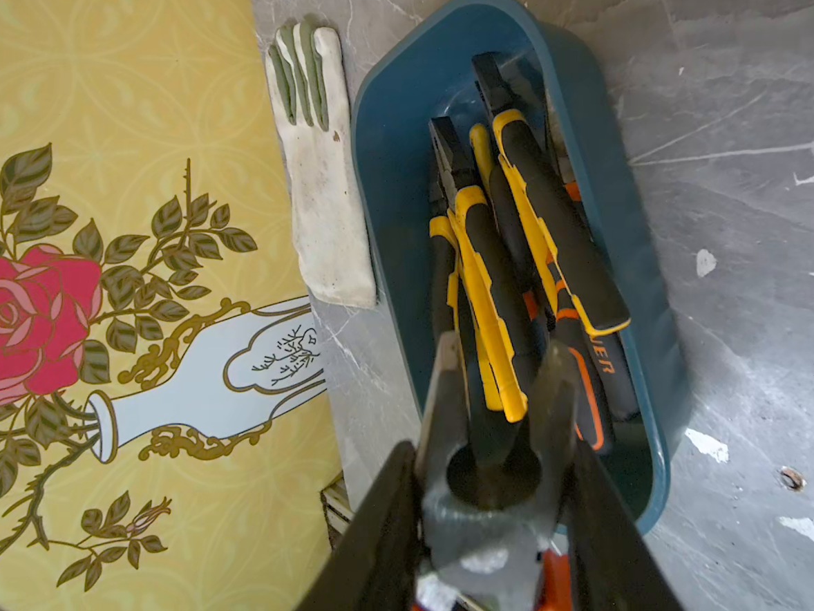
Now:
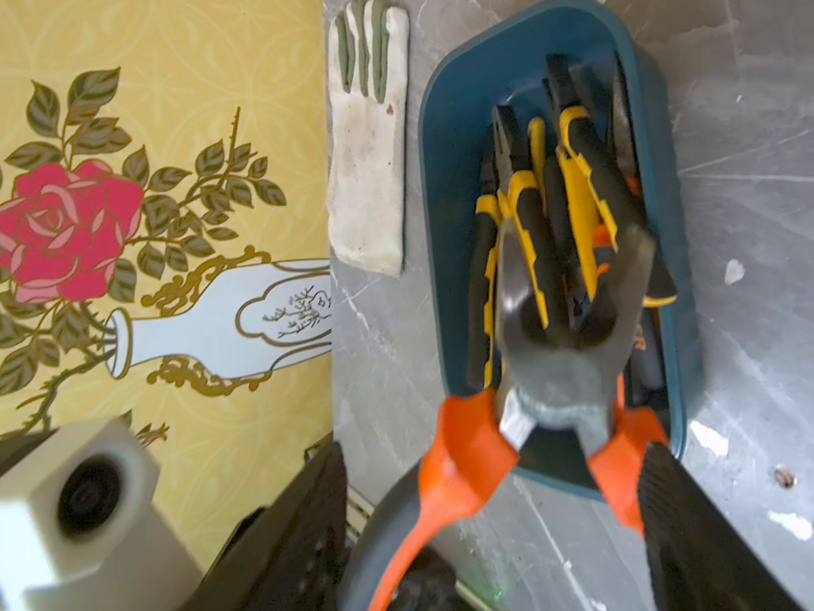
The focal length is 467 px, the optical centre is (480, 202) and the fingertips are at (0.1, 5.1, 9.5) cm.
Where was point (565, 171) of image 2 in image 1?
[510, 180]
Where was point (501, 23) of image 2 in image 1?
[411, 33]
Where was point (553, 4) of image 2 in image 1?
[458, 4]
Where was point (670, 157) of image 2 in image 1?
[617, 149]
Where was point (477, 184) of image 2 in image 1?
[427, 205]
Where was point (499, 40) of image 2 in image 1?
[415, 50]
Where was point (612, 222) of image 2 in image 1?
[552, 243]
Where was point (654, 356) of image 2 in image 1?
[624, 379]
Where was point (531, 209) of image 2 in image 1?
[481, 227]
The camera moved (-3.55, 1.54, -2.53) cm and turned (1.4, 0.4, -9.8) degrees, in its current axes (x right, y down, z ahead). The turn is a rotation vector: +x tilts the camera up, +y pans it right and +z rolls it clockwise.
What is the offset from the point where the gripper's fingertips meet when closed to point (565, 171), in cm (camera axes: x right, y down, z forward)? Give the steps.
Same point in image 1: (510, 180)
Lens distortion: small
With the camera's turn undone = (510, 180) rotated by (-1.4, -0.4, 9.8) degrees = (509, 197)
Shift in x = 509 - 565 = -56 px
Pixels from centre = 509 - 480 = 29 px
Depth = (focal length * move right - pixels from centre * move ahead) / shift = (467 * (-3.55) - 29 * (-2.53)) / (-56) = (-1657.85 - (-73.37)) / (-56) = -1584.48 / (-56) = 28.3 cm
Right of the camera = (x - centre x) * depth / focal length = (565 - 480) * 28.3 / 467 = 5.2 cm
Down from the camera = (y - centre y) * depth / focal length = (171 - 202) * 28.3 / 467 = -1.9 cm
From the fingertips = (right, down, depth) - fingertips = (5.2, -1.9, 28.3) - (0.1, 5.1, 9.5) = (5.1, -7.0, 18.8) cm
If I closed now, would that point be between the fingertips? no
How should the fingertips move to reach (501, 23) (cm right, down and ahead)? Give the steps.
Same point in image 1: (411, 33)
Lens distortion: small
With the camera's turn undone = (411, 33) rotated by (-1.4, -0.4, 9.8) degrees = (437, 36)
Shift in x = 437 - 501 = -64 px
Pixels from centre = 437 - 480 = -43 px
Depth = (focal length * move right - pixels from centre * move ahead) / shift = (467 * (-3.55) - (-43) * (-2.53)) / (-64) = (-1657.85 - 108.79) / (-64) = -1766.64 / (-64) = 27.6 cm
Right of the camera ≈ 1.2 cm
Down from the camera ≈ -9.9 cm
From the fingertips = (right, down, depth) - fingertips = (1.2, -9.9, 27.6) - (0.1, 5.1, 9.5) = (1.1, -15.0, 18.1) cm
If I closed now, would that point be between the fingertips? no
